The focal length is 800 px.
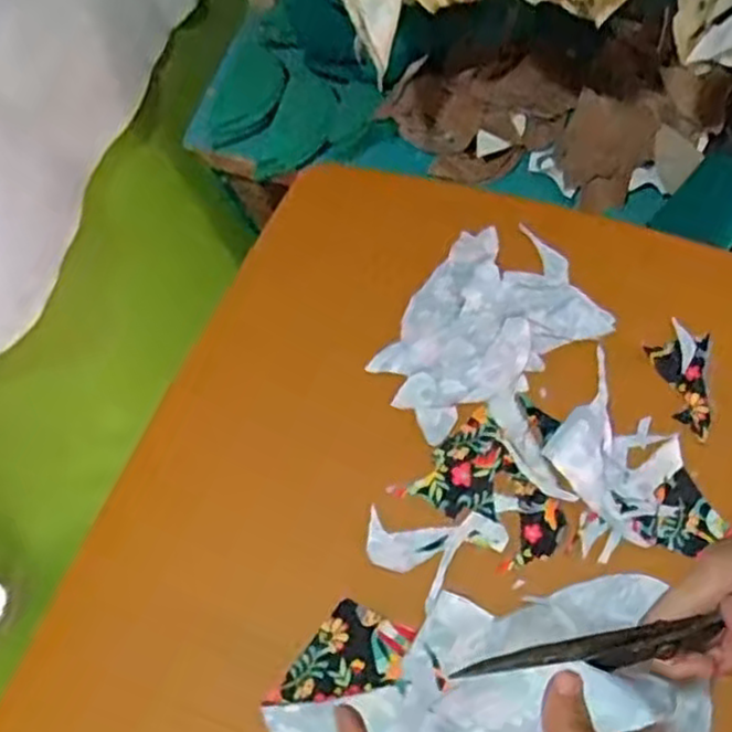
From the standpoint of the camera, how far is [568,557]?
0.522 metres

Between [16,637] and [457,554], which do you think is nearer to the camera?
[457,554]

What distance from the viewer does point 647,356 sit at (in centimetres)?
57.8

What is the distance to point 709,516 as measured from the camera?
0.510 m

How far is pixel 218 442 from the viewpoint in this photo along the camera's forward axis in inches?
28.03

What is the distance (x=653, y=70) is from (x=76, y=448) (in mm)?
753

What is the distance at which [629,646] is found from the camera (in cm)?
30.2

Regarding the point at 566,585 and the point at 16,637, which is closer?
the point at 566,585

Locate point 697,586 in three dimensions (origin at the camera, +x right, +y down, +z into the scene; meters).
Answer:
(0.143, 0.095, 0.313)

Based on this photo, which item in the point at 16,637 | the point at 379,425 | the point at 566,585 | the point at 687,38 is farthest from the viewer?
the point at 16,637

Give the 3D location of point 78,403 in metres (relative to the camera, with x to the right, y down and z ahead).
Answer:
(-0.309, 0.052, 1.008)

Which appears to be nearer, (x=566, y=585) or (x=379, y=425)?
(x=566, y=585)

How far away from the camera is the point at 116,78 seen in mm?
901

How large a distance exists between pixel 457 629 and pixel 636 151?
50.0 centimetres

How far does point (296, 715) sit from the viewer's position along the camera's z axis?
19.92 inches

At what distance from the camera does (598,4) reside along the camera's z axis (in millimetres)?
567

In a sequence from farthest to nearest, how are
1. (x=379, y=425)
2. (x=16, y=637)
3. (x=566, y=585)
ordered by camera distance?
(x=16, y=637)
(x=379, y=425)
(x=566, y=585)

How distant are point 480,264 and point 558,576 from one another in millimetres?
259

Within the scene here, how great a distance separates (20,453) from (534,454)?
24.58 inches

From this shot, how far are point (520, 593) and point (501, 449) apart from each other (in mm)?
106

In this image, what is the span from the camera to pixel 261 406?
72.1 centimetres

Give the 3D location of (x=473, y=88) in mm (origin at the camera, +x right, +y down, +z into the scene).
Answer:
(116, -268, 814)

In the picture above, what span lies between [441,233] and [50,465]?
0.549 metres
